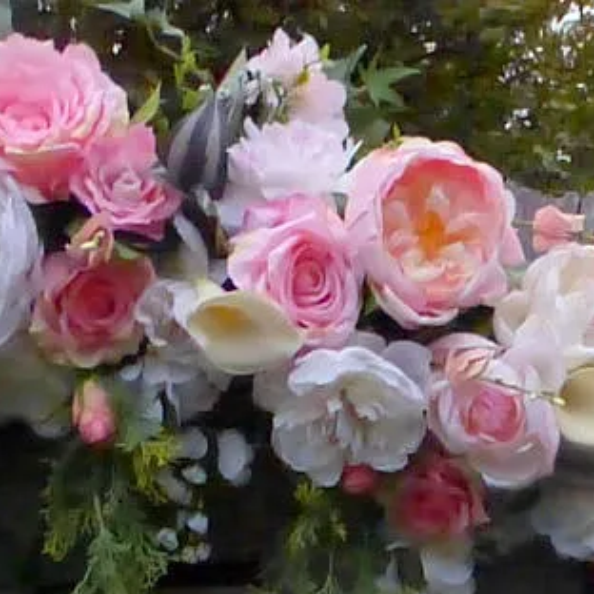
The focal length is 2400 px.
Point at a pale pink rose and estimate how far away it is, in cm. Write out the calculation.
Position in the image: (431, 231)
Edges: (395, 143), (463, 307)
Apparent span = √((463 − 395)² + (307 − 143)²) = 178 px
Real span ≈ 10.6 cm
Distance = focal length × real span ÷ apparent span = 2400 × 10.6 ÷ 178 = 142.9 cm
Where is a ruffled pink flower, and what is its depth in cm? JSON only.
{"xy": [35, 111], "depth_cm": 142.4}
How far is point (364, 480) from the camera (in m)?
1.45
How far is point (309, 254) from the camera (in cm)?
141.8
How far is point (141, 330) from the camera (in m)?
1.44
